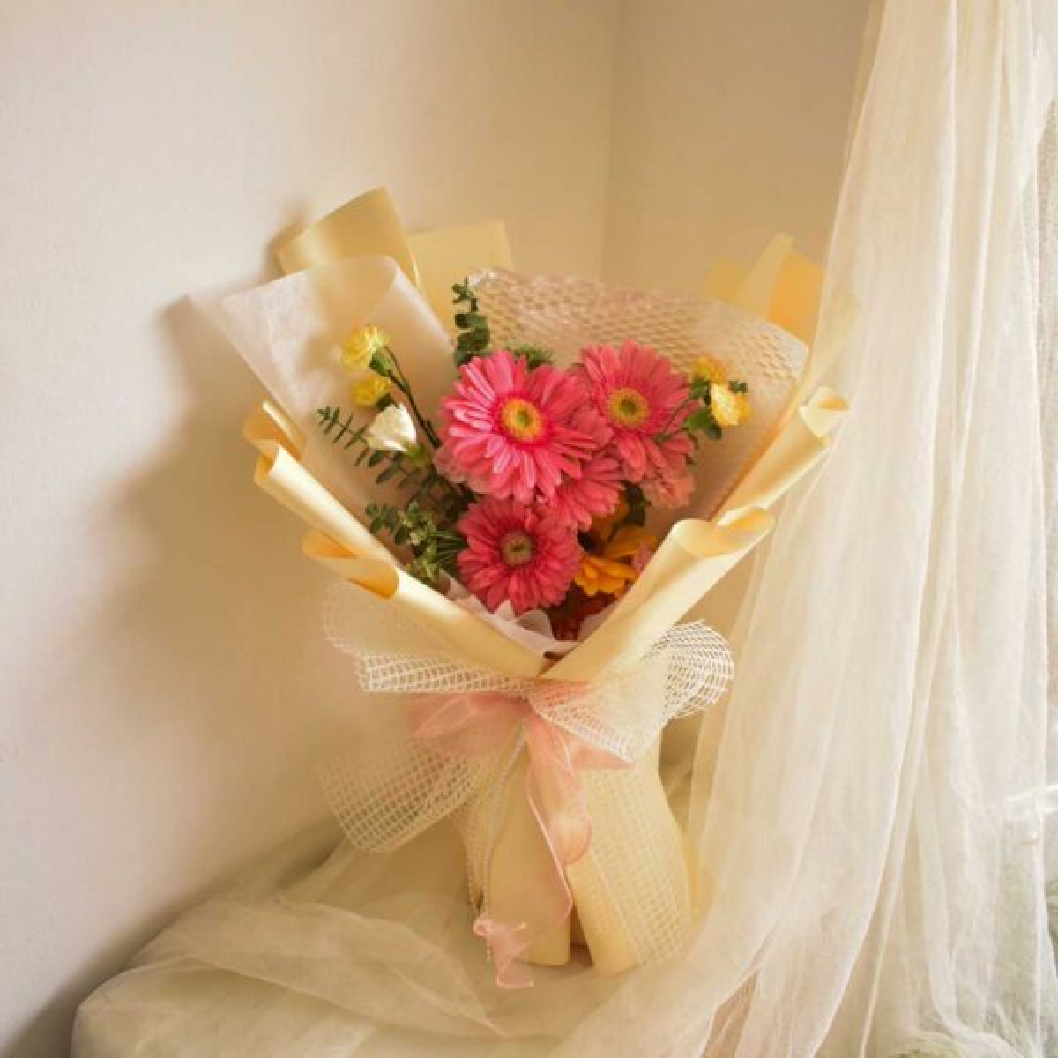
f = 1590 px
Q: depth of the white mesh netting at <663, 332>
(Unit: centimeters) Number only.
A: 108.7
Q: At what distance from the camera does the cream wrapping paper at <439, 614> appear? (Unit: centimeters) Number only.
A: 98.5
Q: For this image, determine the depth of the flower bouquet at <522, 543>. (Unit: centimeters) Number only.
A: 102.7
